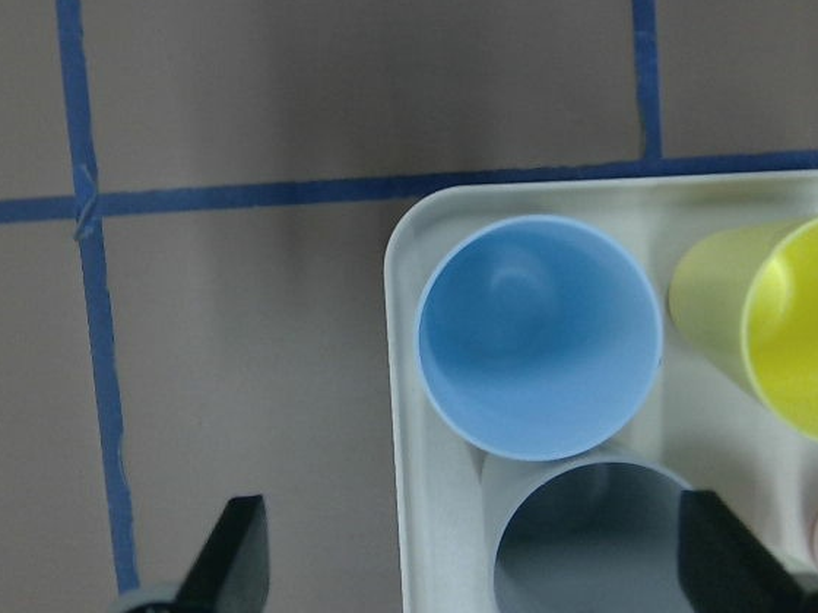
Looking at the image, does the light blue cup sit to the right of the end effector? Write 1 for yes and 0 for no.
1
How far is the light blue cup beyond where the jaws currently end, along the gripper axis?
For the fingertips to be even with the light blue cup, the arm must advance 127 mm.
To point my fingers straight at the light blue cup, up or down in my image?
To line up on the light blue cup, the camera view shows the gripper should go up.
